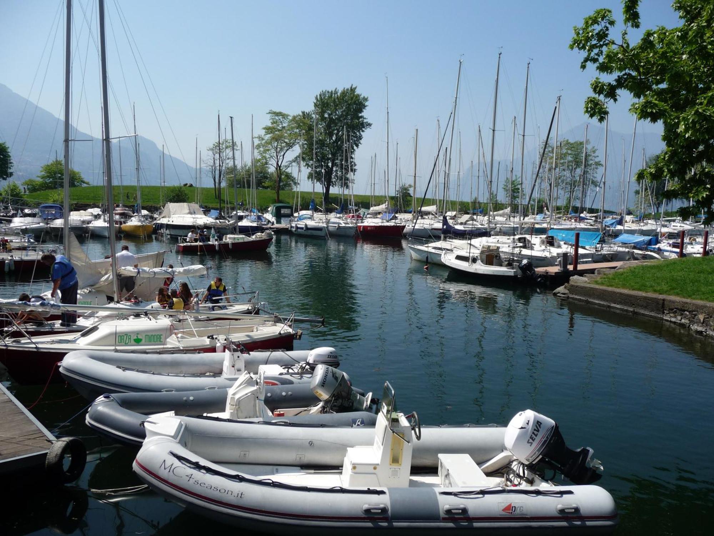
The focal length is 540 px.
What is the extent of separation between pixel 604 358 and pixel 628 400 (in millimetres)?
3826

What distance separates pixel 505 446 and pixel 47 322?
11359mm

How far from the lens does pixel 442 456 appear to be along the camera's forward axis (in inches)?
325

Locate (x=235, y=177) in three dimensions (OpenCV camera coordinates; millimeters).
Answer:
(-11675, -8692, 51906)

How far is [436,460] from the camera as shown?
8531 mm

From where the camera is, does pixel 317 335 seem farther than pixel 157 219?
No

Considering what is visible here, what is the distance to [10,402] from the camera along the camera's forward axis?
9.71 m

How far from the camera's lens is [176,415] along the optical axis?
966cm

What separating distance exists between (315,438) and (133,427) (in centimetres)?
291

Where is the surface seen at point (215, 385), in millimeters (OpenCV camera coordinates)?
(-2844, 2356, 10859)

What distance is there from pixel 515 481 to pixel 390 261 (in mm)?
33950

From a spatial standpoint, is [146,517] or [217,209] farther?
[217,209]

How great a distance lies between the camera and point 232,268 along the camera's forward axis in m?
34.8

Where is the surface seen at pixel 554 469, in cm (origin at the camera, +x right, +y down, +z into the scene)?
(302, 309, 828)

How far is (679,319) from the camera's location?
21438 millimetres

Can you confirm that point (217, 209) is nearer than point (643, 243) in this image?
No

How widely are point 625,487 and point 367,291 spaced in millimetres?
19632

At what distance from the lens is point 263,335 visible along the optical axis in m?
14.6

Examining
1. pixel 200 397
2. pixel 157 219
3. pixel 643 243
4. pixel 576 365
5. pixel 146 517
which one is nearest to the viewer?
pixel 146 517

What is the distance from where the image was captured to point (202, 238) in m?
42.0

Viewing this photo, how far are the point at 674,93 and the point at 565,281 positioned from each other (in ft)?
78.1

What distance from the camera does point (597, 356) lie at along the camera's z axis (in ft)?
56.5

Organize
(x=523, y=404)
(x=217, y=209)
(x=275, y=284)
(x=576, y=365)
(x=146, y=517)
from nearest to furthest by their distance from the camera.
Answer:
1. (x=146, y=517)
2. (x=523, y=404)
3. (x=576, y=365)
4. (x=275, y=284)
5. (x=217, y=209)
